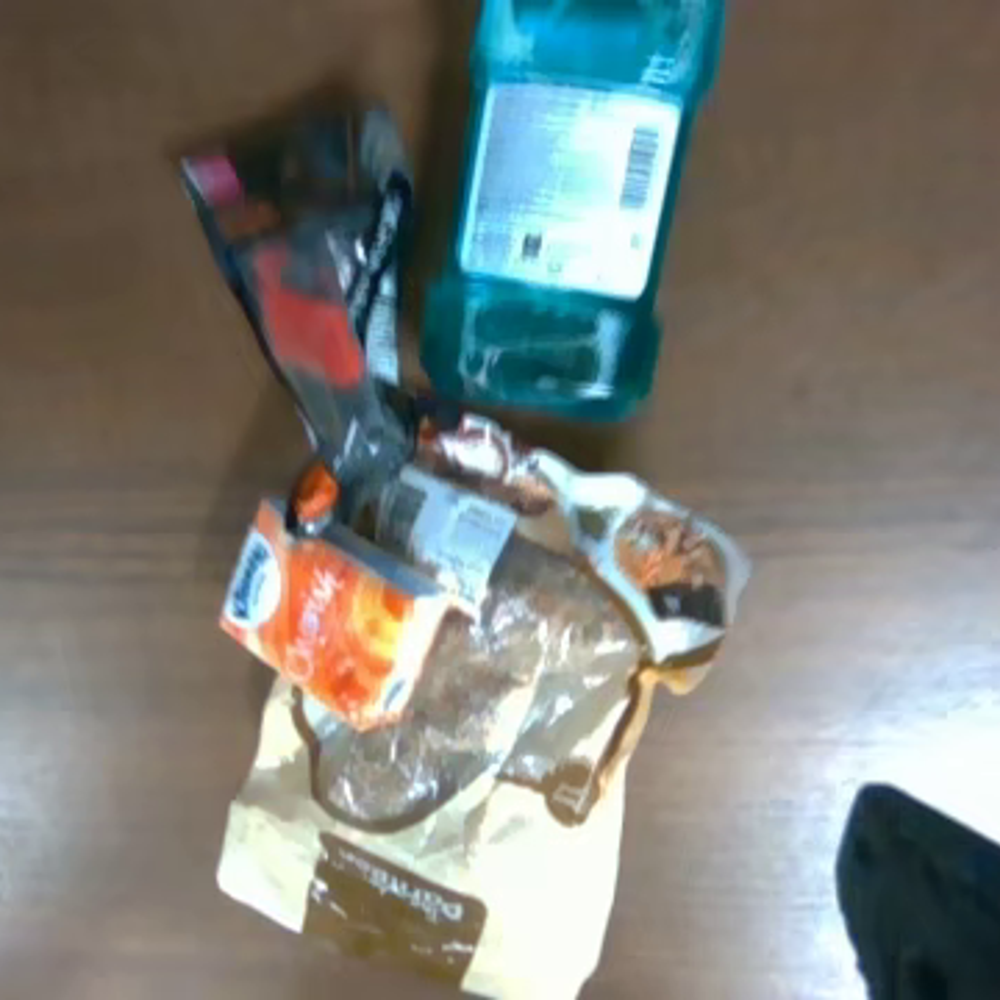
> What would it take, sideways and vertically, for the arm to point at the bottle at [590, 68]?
Right: 5.3 centimetres; up: 7.6 centimetres
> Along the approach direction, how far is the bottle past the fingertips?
22.0 centimetres
